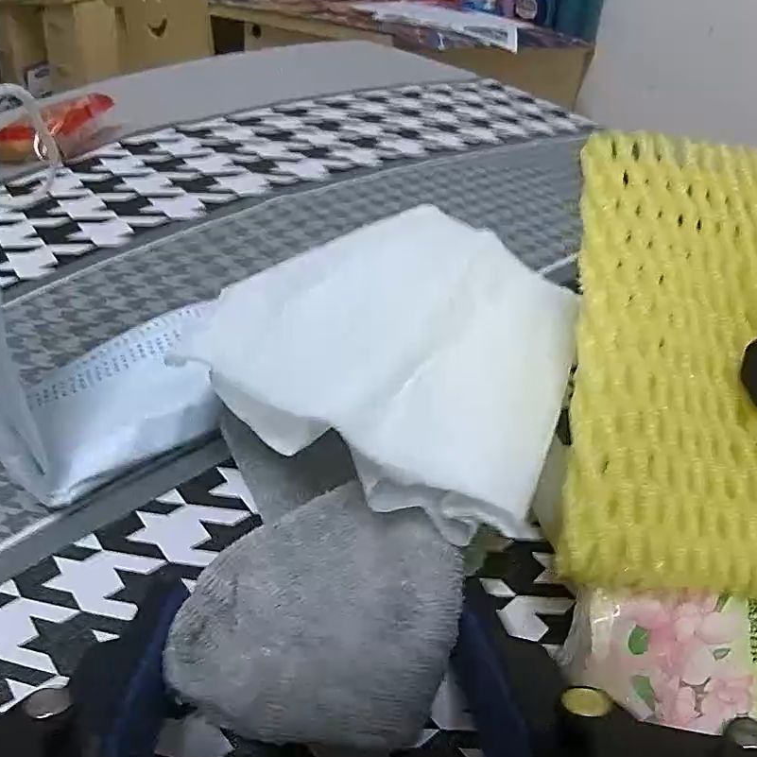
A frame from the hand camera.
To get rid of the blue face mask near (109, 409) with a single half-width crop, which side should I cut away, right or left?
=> Left
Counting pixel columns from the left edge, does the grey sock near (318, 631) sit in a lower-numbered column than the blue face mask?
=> No
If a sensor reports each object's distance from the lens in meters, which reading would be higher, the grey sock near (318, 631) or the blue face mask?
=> The blue face mask
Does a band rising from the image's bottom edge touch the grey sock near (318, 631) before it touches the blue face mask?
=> Yes
